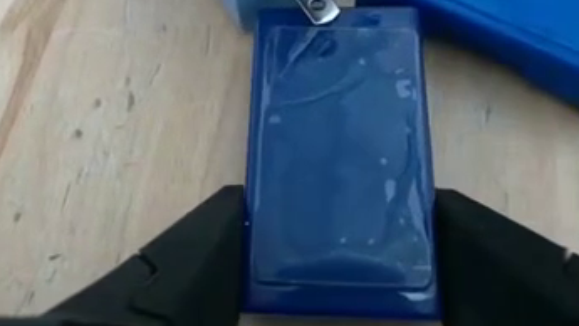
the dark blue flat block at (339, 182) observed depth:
9.5cm
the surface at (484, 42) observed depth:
11.2cm
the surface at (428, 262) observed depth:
9.2cm
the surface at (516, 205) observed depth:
11.1cm
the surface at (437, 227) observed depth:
9.6cm
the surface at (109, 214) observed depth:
11.3cm
